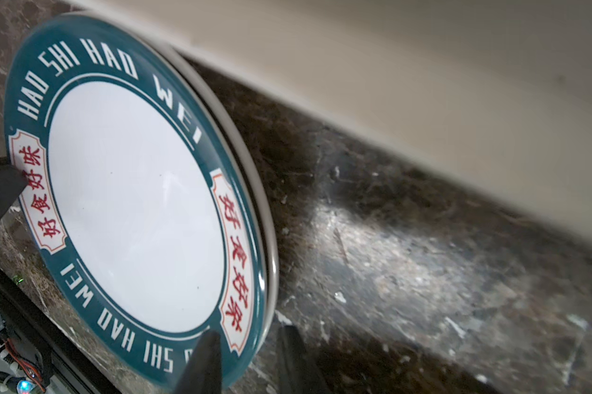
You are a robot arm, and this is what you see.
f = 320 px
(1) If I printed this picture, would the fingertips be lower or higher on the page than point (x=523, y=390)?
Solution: In the picture, the fingertips appear higher than point (x=523, y=390).
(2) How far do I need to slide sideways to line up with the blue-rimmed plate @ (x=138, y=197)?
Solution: Best guess: 5.5 centimeters left.
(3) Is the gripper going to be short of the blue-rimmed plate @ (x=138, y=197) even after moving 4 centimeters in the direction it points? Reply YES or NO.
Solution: YES
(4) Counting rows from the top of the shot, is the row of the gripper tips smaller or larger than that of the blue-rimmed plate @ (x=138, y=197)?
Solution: The row number is larger for the gripper tips.
